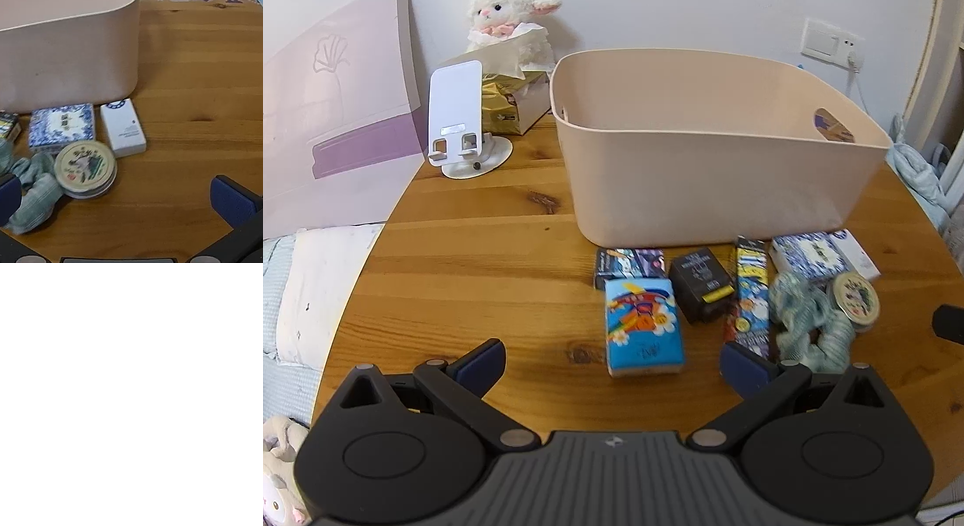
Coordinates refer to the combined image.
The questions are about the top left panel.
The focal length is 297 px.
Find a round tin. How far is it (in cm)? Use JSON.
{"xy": [86, 164], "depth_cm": 24.7}
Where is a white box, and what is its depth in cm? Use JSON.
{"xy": [123, 126], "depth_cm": 27.9}
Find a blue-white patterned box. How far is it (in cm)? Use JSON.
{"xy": [62, 128], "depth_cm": 27.4}
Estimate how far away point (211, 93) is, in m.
0.323
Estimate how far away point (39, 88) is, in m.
0.279
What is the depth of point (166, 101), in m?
0.319
